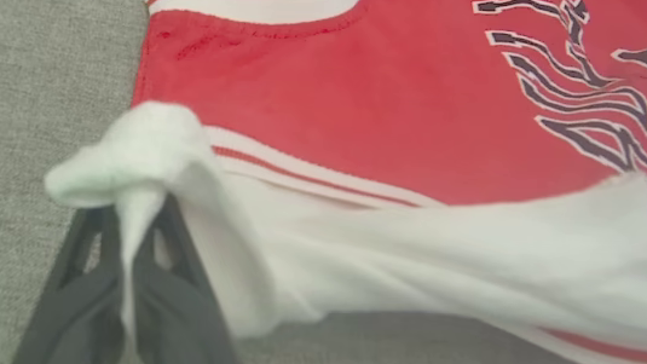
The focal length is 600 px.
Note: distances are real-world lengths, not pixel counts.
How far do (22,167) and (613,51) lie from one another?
11.21 inches

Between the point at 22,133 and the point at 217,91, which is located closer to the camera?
the point at 22,133

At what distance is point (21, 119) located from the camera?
16.8 cm

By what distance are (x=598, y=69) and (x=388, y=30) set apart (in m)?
0.105

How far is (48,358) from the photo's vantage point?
6.4 cm

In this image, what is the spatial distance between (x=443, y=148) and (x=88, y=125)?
123 mm

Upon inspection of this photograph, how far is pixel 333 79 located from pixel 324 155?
0.043 metres

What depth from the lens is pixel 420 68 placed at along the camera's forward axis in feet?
0.832

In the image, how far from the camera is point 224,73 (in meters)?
0.210

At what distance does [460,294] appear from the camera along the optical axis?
0.141 meters

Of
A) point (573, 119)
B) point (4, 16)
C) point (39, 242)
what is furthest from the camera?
point (573, 119)

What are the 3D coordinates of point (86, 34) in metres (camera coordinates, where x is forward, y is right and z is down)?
(0.200, -0.084, -0.054)

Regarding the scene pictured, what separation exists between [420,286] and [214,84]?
0.103m

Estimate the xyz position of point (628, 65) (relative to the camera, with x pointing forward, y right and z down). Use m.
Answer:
(0.321, 0.140, -0.056)

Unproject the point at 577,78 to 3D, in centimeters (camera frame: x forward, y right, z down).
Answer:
(29.6, 10.9, -4.7)

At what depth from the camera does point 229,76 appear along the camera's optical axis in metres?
0.210

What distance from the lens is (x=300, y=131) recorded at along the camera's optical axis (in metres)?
0.203

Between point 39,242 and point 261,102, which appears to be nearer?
point 39,242

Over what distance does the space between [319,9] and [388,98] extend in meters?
0.048

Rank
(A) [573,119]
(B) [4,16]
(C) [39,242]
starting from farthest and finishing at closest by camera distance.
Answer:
(A) [573,119], (B) [4,16], (C) [39,242]

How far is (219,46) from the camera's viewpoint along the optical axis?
0.711 ft

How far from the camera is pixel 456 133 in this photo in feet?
0.768
